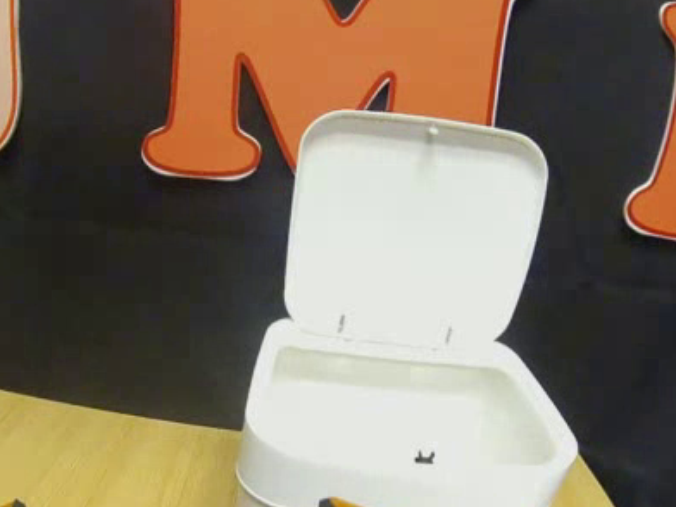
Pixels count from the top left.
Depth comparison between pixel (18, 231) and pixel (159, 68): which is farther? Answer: Pixel (18, 231).
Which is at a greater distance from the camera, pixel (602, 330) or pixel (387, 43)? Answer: Pixel (602, 330).
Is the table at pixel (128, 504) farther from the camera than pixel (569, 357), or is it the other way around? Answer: Pixel (569, 357).
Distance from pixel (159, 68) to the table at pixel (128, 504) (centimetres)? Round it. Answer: 53 centimeters.
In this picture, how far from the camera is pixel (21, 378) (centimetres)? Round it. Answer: 68 centimeters.
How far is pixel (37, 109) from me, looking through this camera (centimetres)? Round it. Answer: 50 centimeters.
